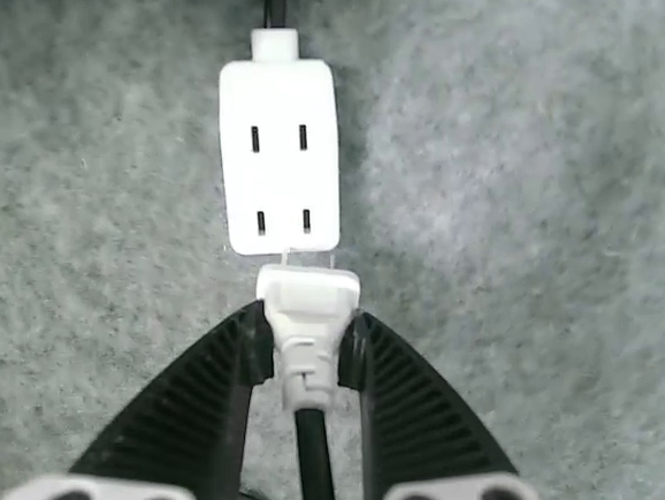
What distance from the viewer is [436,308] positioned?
17.7 cm

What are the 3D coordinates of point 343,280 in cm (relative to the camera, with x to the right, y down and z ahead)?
(0.3, 0.8, 13.0)

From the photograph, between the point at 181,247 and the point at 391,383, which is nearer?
the point at 391,383

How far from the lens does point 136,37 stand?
0.451ft

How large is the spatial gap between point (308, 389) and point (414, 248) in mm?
65

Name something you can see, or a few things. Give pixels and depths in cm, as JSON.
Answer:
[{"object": "white outlet", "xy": [279, 156], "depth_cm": 13.3}, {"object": "grey carpet", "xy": [534, 196], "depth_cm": 16.1}, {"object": "white plug", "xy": [306, 300], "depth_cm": 12.8}]

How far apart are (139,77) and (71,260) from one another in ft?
0.206

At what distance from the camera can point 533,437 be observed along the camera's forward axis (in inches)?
8.00

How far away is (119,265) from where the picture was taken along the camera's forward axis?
0.166 meters

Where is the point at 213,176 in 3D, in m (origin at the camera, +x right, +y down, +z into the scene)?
(-0.036, -0.022, 0.155)

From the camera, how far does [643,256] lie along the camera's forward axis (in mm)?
171

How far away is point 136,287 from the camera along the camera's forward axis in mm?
170

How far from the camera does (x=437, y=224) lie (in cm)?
16.4

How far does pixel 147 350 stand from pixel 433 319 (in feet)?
0.324

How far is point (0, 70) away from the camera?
0.140 m

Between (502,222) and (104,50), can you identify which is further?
(502,222)

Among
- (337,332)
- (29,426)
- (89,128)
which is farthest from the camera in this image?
(29,426)

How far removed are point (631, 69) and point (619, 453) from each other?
0.150 m
